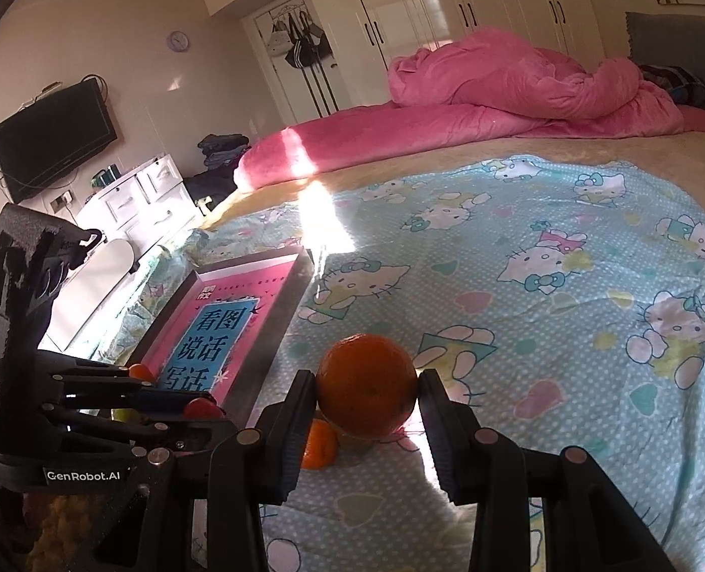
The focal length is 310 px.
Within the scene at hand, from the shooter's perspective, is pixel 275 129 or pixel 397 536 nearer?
pixel 397 536

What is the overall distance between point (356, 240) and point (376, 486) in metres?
0.330

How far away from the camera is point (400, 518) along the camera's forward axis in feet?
0.476

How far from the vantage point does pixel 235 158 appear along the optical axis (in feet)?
6.820

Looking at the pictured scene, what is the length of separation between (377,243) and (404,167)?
0.284 metres

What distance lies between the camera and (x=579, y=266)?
24.6cm

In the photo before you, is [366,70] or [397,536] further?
[366,70]

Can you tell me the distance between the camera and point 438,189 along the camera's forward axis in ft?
1.579

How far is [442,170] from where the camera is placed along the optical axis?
1.777 feet

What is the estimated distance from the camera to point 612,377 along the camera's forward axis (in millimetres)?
151

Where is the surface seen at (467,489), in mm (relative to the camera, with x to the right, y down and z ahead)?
(27, 48, 58)

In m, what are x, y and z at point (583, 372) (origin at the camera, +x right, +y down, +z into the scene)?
(0.162, 0.059, 0.166)

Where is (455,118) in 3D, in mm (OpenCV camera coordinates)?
(250, -421, 660)

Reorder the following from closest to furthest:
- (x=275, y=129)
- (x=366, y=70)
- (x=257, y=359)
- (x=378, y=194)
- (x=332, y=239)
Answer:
(x=257, y=359)
(x=332, y=239)
(x=378, y=194)
(x=366, y=70)
(x=275, y=129)

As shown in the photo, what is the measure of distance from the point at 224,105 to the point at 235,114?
0.538 ft

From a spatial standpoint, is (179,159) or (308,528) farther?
(179,159)

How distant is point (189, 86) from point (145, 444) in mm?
2773

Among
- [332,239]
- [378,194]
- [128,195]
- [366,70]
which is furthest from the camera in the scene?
[366,70]

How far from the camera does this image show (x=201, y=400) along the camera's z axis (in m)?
0.167

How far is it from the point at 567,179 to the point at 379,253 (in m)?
0.336

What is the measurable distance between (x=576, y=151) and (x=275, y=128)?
323.5cm

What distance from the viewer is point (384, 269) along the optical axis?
1.182ft

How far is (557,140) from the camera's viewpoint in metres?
0.553
